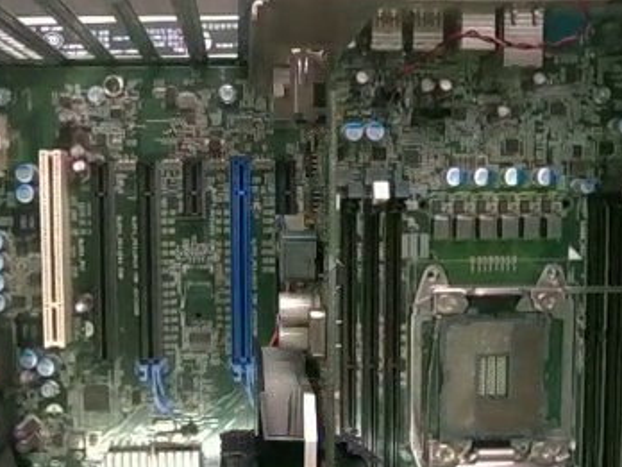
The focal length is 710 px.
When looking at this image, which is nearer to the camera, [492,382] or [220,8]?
[220,8]

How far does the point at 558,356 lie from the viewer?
0.334 metres

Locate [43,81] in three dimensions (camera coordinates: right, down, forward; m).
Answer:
(-0.119, -0.068, 0.304)

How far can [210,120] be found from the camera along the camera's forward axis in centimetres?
31.3

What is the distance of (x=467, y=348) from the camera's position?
0.328 meters

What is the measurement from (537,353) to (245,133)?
16.8 cm

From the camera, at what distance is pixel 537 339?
1.088 feet

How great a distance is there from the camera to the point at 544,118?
0.328 meters

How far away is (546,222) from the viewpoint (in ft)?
1.066

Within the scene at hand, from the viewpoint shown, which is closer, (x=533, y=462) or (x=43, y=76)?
(x=43, y=76)

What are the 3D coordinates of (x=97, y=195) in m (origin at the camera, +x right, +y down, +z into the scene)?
(-0.094, -0.016, 0.303)

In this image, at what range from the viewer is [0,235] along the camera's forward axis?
0.300m

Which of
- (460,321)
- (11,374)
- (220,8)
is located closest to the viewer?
(220,8)

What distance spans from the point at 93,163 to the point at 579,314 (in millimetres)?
232

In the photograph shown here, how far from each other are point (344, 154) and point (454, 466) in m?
0.151

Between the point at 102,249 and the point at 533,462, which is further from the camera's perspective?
the point at 533,462

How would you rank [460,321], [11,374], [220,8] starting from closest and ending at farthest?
[220,8] → [11,374] → [460,321]

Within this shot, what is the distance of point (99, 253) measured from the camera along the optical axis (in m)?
0.308

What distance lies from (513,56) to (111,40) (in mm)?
162

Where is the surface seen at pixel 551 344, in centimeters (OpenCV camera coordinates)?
(11.1, 5.1, 33.4)

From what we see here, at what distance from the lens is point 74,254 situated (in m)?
0.307

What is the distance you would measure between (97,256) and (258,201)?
2.99 inches
